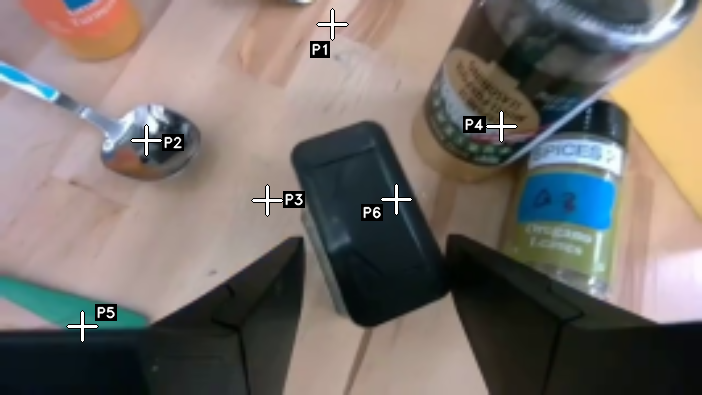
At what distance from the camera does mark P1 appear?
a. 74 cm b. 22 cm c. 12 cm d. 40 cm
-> b.
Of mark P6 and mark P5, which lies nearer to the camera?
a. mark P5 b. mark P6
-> b.
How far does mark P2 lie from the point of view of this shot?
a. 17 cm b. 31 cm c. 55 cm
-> a.
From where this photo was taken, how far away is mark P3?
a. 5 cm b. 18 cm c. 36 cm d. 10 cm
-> b.
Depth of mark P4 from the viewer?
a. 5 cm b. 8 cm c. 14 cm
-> c.
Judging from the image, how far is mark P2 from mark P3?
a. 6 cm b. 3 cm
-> a.
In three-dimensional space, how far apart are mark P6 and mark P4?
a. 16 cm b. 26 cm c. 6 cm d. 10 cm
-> c.
